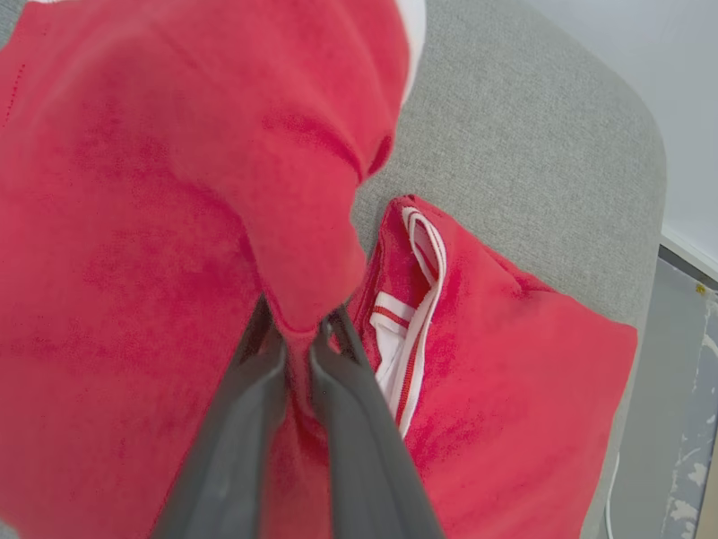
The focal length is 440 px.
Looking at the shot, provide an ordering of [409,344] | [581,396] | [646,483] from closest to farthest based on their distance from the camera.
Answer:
[409,344], [581,396], [646,483]

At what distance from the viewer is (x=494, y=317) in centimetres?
23.4

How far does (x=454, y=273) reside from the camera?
225 millimetres

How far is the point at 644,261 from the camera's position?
1.158 feet

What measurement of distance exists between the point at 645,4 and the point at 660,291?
0.613 m

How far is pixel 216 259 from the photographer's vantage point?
0.151 m

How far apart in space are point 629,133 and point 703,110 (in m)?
0.236

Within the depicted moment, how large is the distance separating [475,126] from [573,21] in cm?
28.0

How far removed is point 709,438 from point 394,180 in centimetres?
102.5

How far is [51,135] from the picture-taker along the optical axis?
0.139 m

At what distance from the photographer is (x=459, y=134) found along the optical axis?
26.9 centimetres

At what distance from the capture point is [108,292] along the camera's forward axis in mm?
149

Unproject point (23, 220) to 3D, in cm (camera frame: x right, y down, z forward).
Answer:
(-11.7, -1.8, 14.3)

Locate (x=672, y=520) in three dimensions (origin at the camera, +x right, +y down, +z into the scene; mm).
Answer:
(584, 468, 845)

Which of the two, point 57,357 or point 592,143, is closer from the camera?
point 57,357

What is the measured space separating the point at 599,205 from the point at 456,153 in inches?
5.16

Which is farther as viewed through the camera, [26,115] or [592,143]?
[592,143]

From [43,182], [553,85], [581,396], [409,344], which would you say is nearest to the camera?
[43,182]

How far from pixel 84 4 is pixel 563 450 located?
12.26 inches

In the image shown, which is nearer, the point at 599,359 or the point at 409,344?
the point at 409,344

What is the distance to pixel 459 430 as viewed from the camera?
217mm

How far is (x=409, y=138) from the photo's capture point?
0.249 meters

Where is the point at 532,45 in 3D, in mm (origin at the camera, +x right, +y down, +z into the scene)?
(117, -152, 314)
